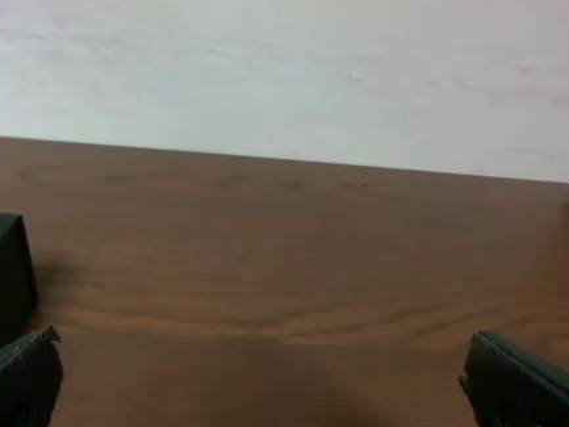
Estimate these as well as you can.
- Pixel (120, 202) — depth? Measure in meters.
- 0.463 m.
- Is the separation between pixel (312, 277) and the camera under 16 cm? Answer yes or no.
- No.
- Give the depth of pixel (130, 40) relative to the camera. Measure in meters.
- 0.514 m.
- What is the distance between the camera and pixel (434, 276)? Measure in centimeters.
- 42.7 cm.
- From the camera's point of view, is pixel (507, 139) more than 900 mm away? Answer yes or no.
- No.
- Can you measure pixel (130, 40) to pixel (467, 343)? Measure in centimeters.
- 49.2 cm.
